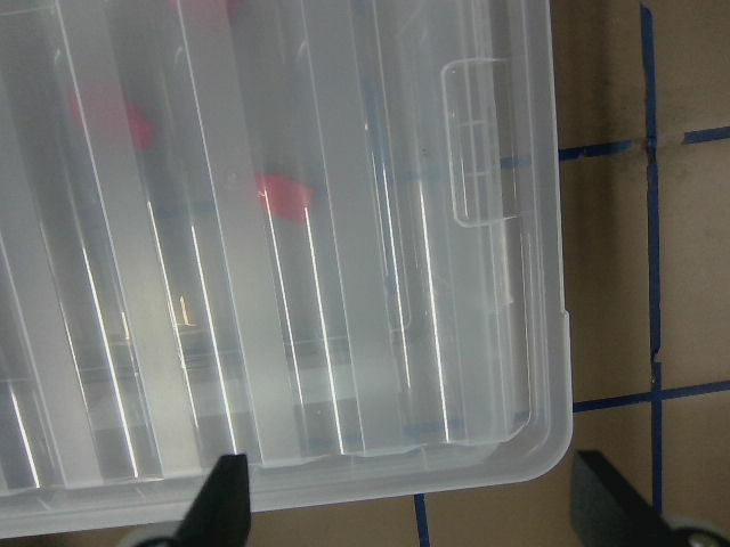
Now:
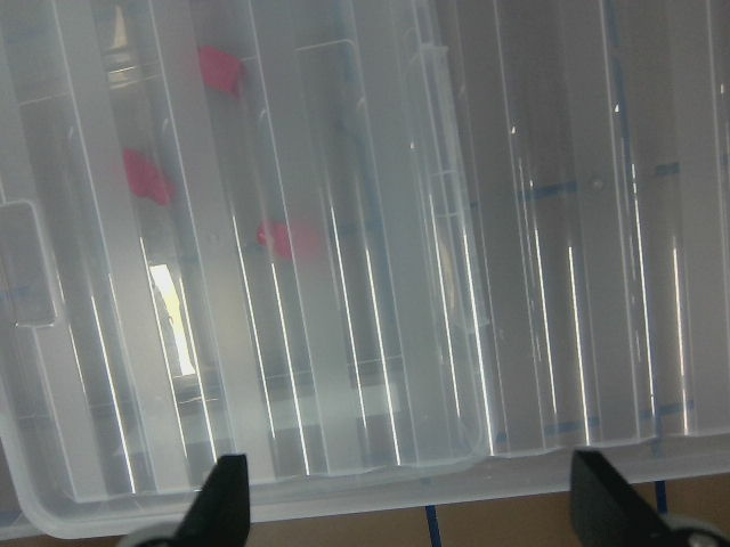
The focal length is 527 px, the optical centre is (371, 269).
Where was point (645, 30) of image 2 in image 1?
out of view
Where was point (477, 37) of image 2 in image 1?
out of view
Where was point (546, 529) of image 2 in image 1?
[540, 513]
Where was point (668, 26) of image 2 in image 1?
out of view
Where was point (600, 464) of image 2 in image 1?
on the gripper
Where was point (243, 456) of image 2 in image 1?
on the gripper
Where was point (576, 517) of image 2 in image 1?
on the gripper
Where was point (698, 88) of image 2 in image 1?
out of view
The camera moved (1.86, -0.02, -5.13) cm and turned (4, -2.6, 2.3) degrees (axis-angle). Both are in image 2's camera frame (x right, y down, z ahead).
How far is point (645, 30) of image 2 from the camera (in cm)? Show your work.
Same point in image 1: out of view, so can't triangulate
Depth by eye: about 32.6 cm
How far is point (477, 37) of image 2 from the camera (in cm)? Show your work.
Same point in image 1: out of view, so can't triangulate
Depth by eye: about 32.8 cm
